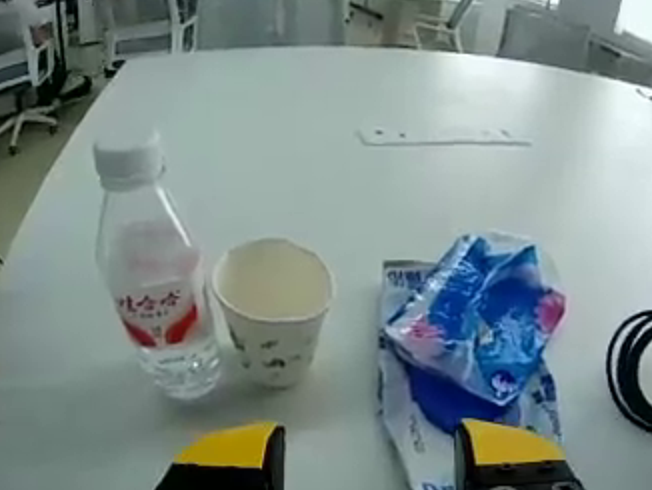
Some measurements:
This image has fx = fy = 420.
Operator: Teleop here, how wide is the paper cup so I can set the jaws? Round it. Reply in plain English.
Robot: About 6 centimeters.
Operator: For the log: distance between the paper cup at <271, 285> and the blue snack bag at <475, 327>? Round it. Reply in plain English.
Robot: My estimate is 14 centimeters.
